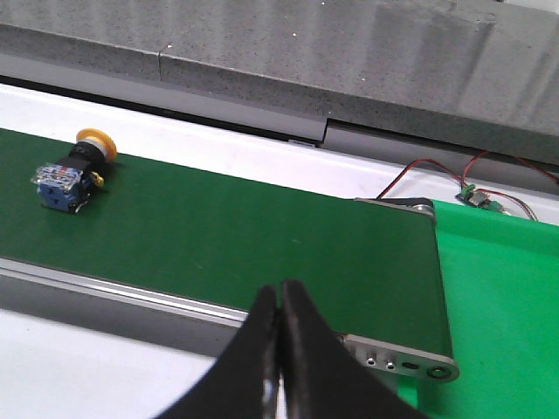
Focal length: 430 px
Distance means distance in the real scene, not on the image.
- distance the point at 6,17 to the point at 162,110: 23 centimetres
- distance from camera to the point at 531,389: 35 centimetres
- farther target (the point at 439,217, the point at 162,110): the point at 162,110
